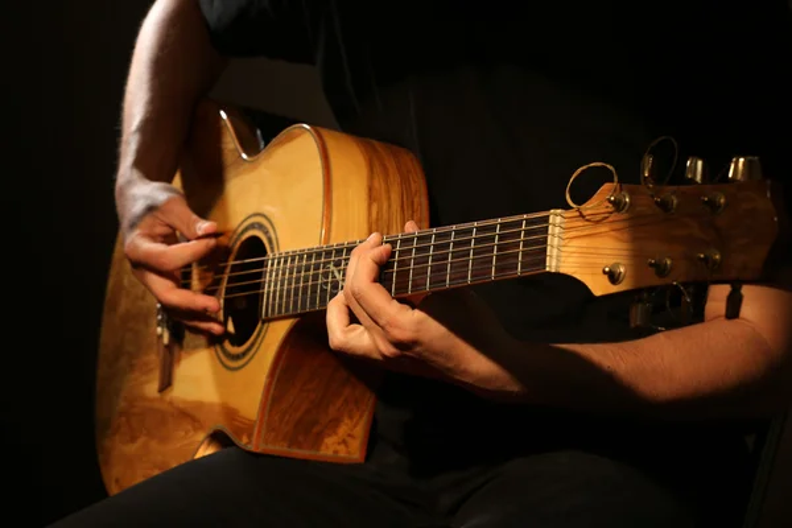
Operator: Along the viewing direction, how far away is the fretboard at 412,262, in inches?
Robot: 37.3
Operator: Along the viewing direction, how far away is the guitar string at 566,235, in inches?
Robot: 34.3
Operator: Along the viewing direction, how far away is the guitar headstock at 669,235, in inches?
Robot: 32.9
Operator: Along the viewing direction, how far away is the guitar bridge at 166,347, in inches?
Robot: 49.4
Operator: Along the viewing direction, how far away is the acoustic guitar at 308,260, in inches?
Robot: 41.6
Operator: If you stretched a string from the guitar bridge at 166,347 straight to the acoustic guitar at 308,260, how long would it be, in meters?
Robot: 0.268
